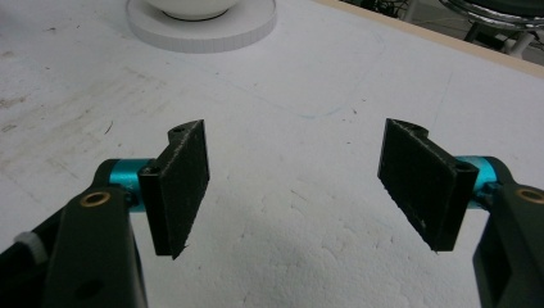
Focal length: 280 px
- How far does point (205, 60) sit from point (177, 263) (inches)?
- ~7.4 inches.
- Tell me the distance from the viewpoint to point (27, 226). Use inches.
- ~6.1 inches.
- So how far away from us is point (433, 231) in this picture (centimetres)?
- ~8.2 centimetres.
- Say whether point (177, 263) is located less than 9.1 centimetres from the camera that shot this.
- Nope.
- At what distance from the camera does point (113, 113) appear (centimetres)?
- ~21.4 centimetres.
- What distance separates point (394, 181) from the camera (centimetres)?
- ~10.2 centimetres.
